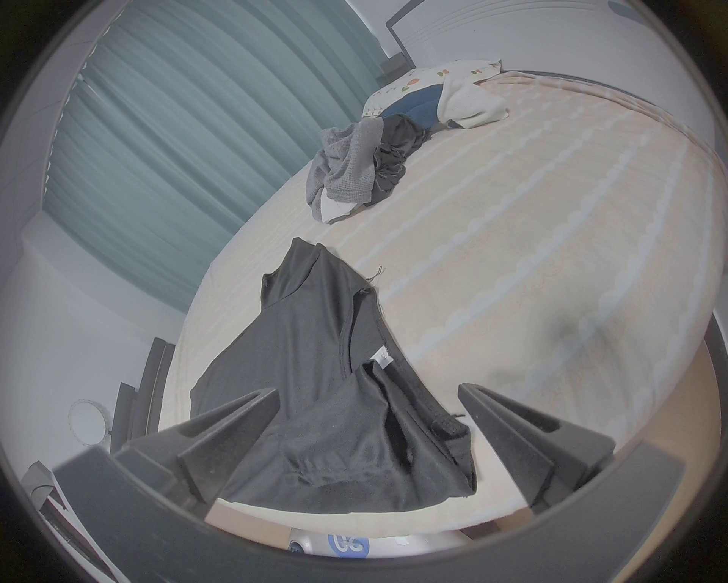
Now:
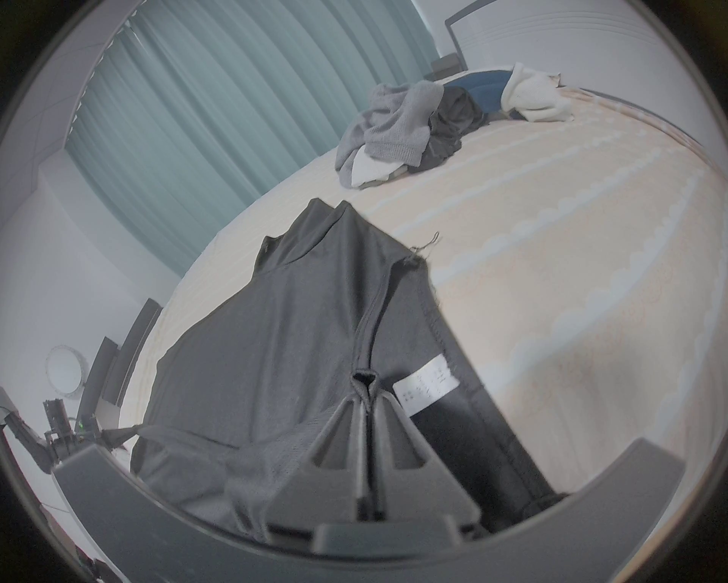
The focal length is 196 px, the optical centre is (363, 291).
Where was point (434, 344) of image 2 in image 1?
[380, 339]
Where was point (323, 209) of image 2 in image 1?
[305, 247]
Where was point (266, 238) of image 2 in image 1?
[265, 275]
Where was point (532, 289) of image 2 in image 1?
[436, 298]
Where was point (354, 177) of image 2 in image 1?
[323, 214]
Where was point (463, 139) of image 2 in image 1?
[407, 163]
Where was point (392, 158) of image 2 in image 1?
[348, 200]
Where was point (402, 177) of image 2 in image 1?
[360, 211]
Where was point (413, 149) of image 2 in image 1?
[363, 191]
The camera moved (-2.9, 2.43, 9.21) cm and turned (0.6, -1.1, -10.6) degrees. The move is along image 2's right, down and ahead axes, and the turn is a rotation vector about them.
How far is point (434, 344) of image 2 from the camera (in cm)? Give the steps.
Same point in image 1: (380, 339)
Lens distortion: small
Corrected for the turn = (380, 339) rotated by (-0.6, 1.1, 10.6) degrees = (374, 344)
Shift in x = 374 - 434 = -60 px
Pixels from centre = 374 - 363 = 11 px
Depth = (focal length * move right - pixels from centre * move ahead) / shift = (196 * (-2.9) - 11 * 9.21) / (-60) = (-568.4 - 101.31) / (-60) = -669.71 / (-60) = 11.2 cm
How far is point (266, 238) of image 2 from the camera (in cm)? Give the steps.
Same point in image 1: (265, 275)
Lens distortion: too large to triangulate
Estimated depth ≈ 31.9 cm
